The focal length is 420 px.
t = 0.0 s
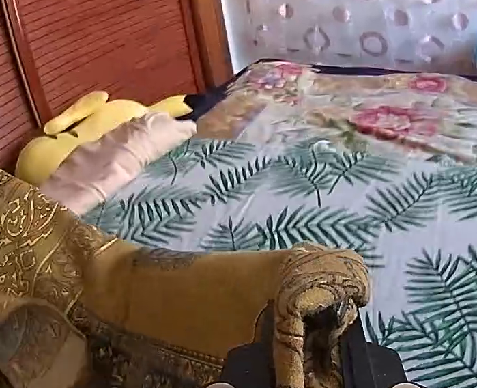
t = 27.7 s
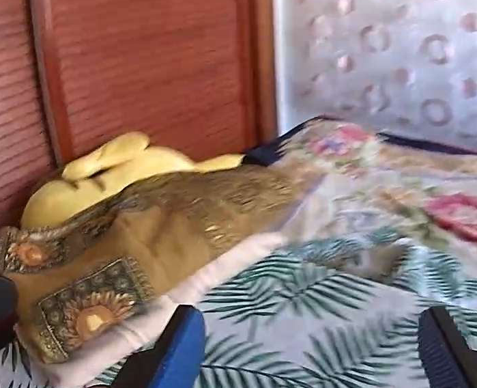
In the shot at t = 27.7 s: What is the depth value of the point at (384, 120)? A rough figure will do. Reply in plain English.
The point at (384, 120) sits 2101mm from the camera.
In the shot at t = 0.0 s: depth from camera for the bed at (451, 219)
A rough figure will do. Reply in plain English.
Along the camera's viewing axis, the bed at (451, 219) is 390mm out.
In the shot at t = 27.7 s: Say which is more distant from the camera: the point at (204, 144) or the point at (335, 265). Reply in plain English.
Of the point at (204, 144) and the point at (335, 265), the one sitting further away is the point at (204, 144).
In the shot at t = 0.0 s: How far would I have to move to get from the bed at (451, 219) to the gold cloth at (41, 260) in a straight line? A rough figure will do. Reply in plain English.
From the bed at (451, 219) to the gold cloth at (41, 260) it is 369mm.
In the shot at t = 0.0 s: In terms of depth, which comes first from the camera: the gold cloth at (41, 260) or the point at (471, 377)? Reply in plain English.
Of the gold cloth at (41, 260) and the point at (471, 377), nearest the camera position is the gold cloth at (41, 260).
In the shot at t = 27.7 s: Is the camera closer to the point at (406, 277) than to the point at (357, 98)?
yes
